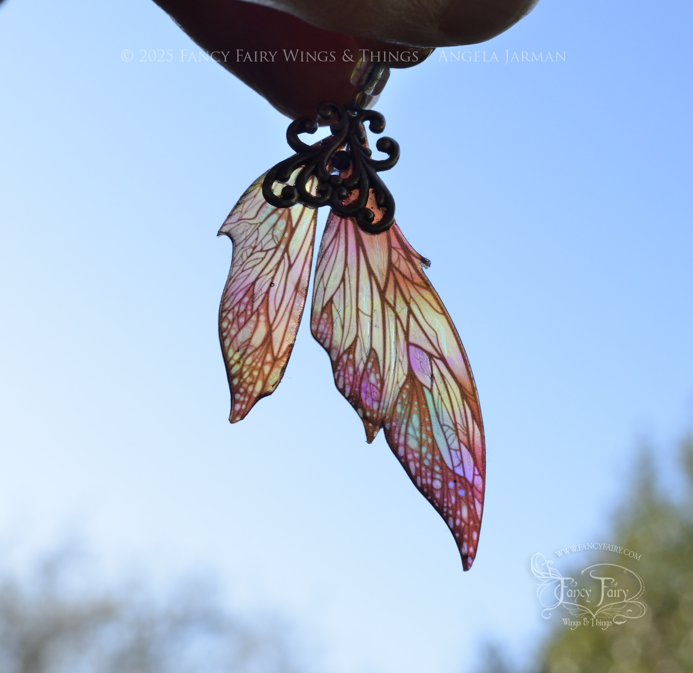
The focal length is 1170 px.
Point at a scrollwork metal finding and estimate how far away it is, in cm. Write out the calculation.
Position in the image: (338, 166)
Endpoints: (287, 140), (393, 199)
Size in pixels = sqrt((393 - 287)^2 + (199 - 140)^2) = 121 px
Physical size ≈ 1.2 cm
Depth = focal length * physical size / size in pixels = 1170 * 1.2 / 121 = 11.6 cm
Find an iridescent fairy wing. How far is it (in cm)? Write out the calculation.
Position in the image: (402, 368)
Endpoints: (332, 213), (471, 563)
Size in pixels = sqrt((471 - 332)^2 + (563 - 213)^2) = 377 px
Physical size ≈ 4.0 cm
Depth = focal length * physical size / size in pixels = 1170 * 4.0 / 377 = 12.4 cm
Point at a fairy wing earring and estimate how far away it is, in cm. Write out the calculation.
Position in the image: (354, 308)
Endpoints: (288, 128), (469, 568)
Size in pixels = sqrt((469 - 288)^2 + (568 - 128)^2) = 476 px
Physical size ≈ 5.1 cm
Depth = focal length * physical size / size in pixels = 1170 * 5.1 / 476 = 12.5 cm
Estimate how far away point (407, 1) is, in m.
0.11
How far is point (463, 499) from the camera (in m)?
0.12
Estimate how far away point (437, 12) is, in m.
0.11
